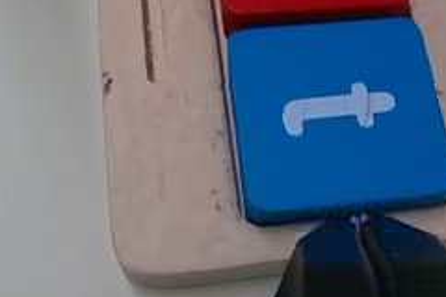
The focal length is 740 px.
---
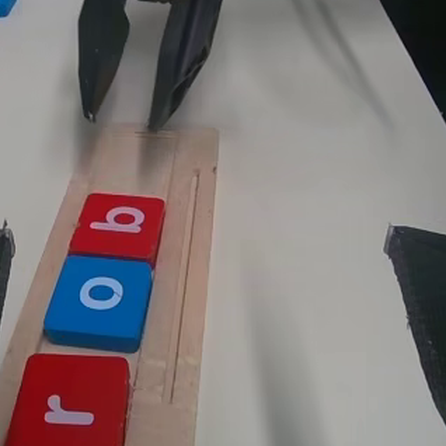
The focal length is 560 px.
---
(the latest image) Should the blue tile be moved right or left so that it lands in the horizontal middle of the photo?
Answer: right
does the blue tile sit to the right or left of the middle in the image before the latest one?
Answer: right
